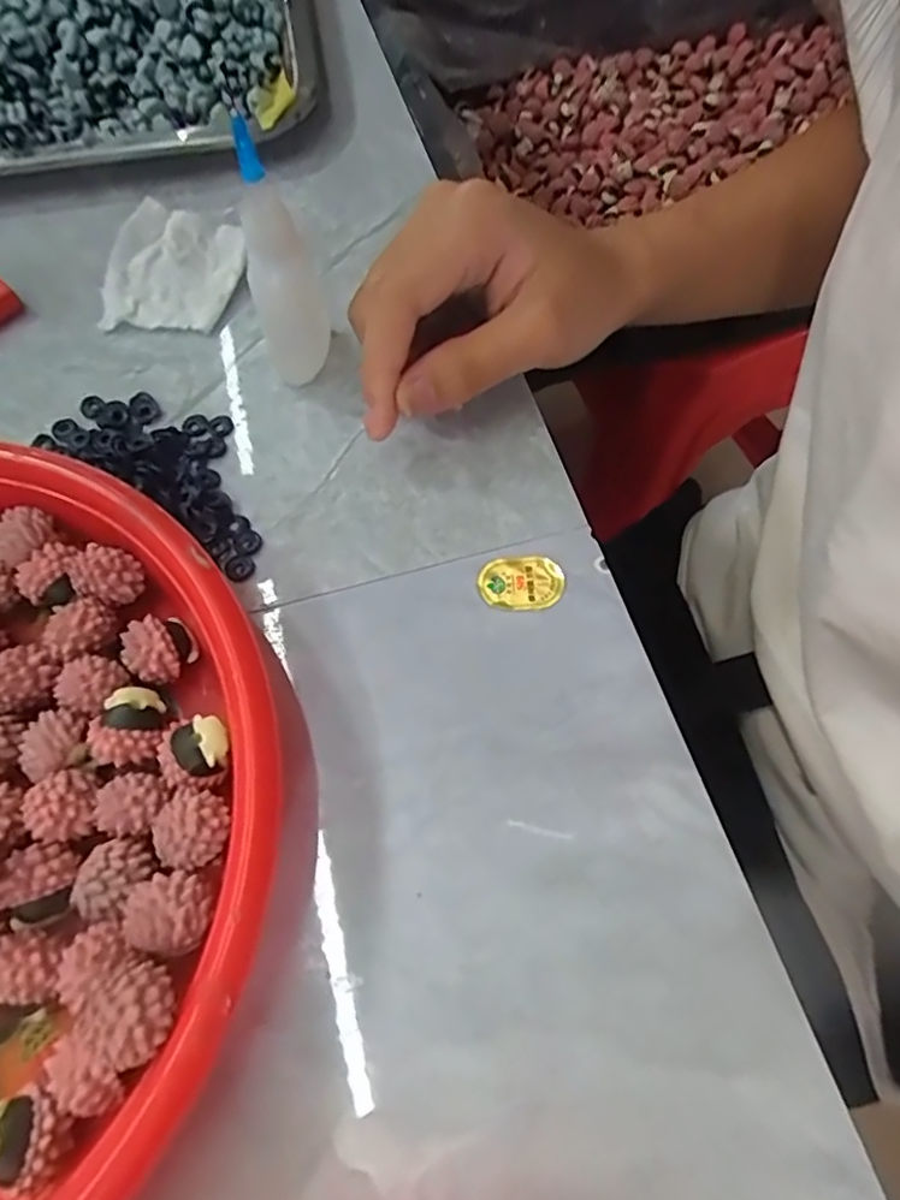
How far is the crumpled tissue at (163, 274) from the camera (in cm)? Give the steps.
Endpoints: (106, 265), (245, 264)
True span ≈ 5.8 cm
Span in the image = √((245 − 106)² + (265 − 264)²) = 139 px
Focal length ≈ 680 px
Distance from the camera = focal length × true span / span in the image = 680 × 5.8 / 139 = 28.4 cm
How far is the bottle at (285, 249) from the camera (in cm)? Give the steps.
Endpoints: (237, 111), (311, 382)
True span ≈ 9.4 cm
Span in the image = √((311 − 237)² + (382 − 111)²) = 281 px
Distance from the camera = focal length × true span / span in the image = 680 × 9.4 / 281 = 22.7 cm
